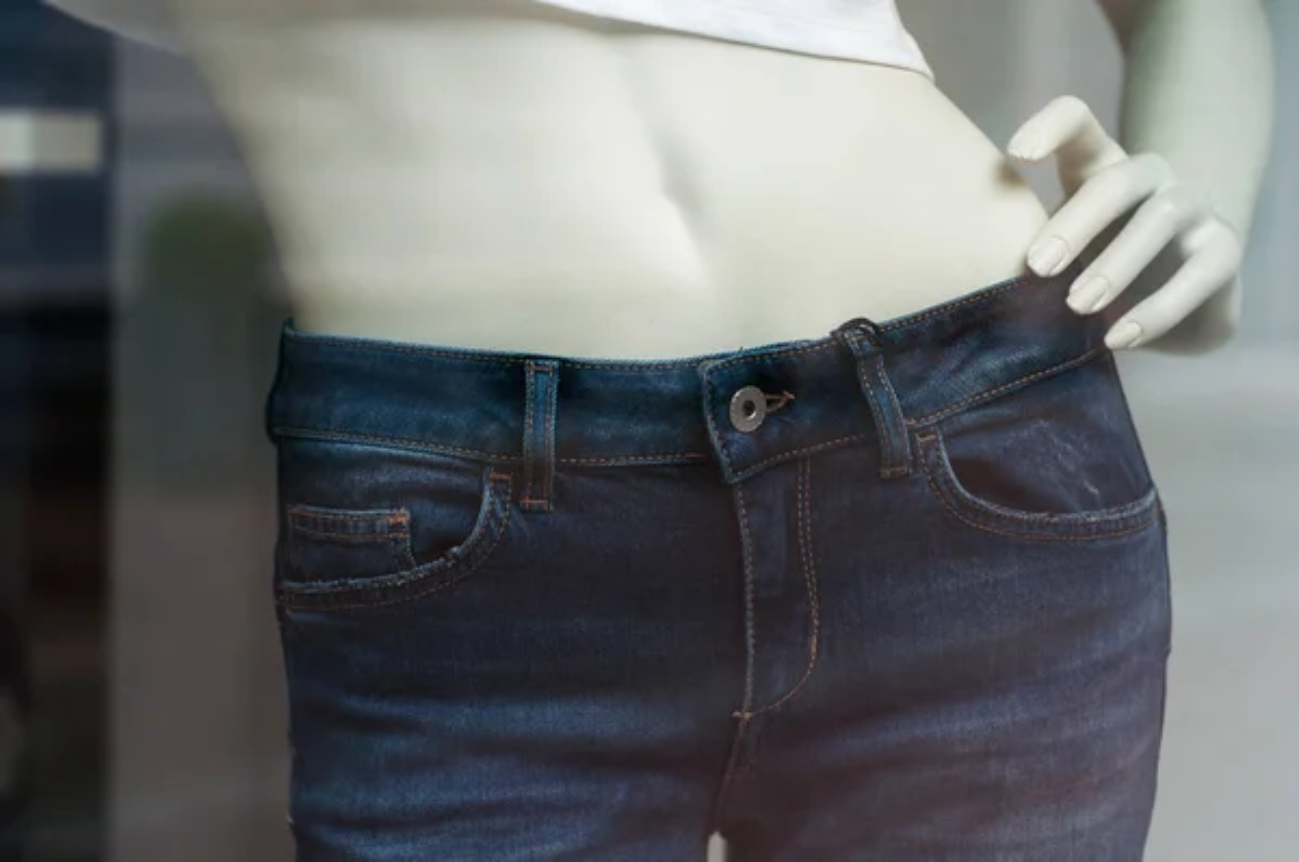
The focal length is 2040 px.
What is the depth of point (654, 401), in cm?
77.1
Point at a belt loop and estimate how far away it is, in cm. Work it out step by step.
Pixel: (877, 395)
Edge pixels: (856, 319), (901, 477)
Apparent span = √((901 − 856)² + (477 − 319)²) = 164 px
Real span ≈ 6.3 cm
Depth = focal length × real span ÷ apparent span = 2040 × 6.3 ÷ 164 = 78.4 cm
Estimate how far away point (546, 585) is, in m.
0.773
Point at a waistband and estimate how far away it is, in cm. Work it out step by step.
Pixel: (687, 390)
Edge pixels: (265, 416), (1103, 345)
Apparent span = √((1103 − 265)² + (416 − 345)²) = 841 px
Real span ≈ 31.9 cm
Depth = focal length × real span ÷ apparent span = 2040 × 31.9 ÷ 841 = 77.4 cm
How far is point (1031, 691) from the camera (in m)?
0.811
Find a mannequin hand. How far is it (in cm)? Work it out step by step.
Pixel: (1137, 237)
Edge pixels: (1033, 115), (1193, 310)
Apparent span = √((1193 − 1033)² + (310 − 115)²) = 252 px
Real span ≈ 10.2 cm
Depth = focal length × real span ÷ apparent span = 2040 × 10.2 ÷ 252 = 82.6 cm
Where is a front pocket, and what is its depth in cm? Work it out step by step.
Pixel: (382, 523)
Edge pixels: (280, 533), (509, 507)
Apparent span = √((509 − 280)² + (533 − 507)²) = 230 px
Real span ≈ 8.7 cm
Depth = focal length × real span ÷ apparent span = 2040 × 8.7 ÷ 230 = 77.2 cm
